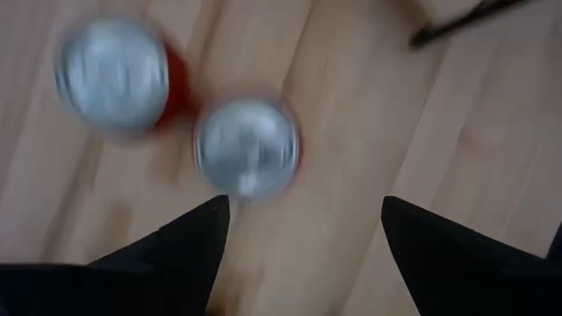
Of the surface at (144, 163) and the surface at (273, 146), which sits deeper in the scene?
surface at (144, 163)

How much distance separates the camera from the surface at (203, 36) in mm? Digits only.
255

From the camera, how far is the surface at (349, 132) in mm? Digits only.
280

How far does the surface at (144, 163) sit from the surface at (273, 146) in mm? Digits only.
165

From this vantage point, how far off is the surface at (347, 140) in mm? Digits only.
281

